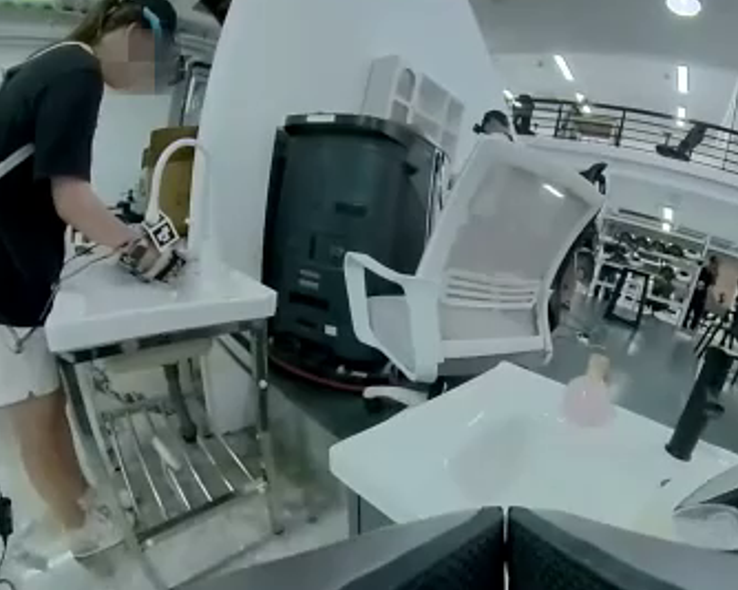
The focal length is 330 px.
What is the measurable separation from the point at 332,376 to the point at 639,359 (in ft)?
8.36

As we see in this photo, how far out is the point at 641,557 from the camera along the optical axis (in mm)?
42

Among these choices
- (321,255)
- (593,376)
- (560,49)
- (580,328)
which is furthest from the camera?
(560,49)

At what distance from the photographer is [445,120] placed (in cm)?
294.6

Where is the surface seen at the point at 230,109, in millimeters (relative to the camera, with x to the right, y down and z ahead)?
(-575, -719, 1322)

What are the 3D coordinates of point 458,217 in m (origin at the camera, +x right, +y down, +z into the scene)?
(0.177, -0.165, 0.680)

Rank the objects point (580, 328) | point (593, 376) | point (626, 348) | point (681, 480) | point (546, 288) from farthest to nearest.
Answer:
point (580, 328), point (626, 348), point (546, 288), point (593, 376), point (681, 480)

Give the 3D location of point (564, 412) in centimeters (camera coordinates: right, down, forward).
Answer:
(29.1, 18.1, 42.9)

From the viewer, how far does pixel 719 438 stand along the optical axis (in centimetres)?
101.0

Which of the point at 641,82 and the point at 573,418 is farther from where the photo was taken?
the point at 641,82

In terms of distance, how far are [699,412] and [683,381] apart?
248.8 centimetres

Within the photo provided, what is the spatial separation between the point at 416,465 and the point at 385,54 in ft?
9.86

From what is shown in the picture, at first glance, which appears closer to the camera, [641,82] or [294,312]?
[294,312]

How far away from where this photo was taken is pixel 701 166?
332.7 cm

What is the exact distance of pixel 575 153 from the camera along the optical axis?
4887 mm

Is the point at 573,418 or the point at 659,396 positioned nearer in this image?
the point at 573,418

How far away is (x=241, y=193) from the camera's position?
1.42 m

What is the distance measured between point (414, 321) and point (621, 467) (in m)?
0.51

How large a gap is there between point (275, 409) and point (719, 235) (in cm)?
666.0

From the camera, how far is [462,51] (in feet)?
9.76

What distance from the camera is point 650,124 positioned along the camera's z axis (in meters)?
4.11

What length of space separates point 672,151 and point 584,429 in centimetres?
618.4

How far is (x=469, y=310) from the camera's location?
78.7 centimetres
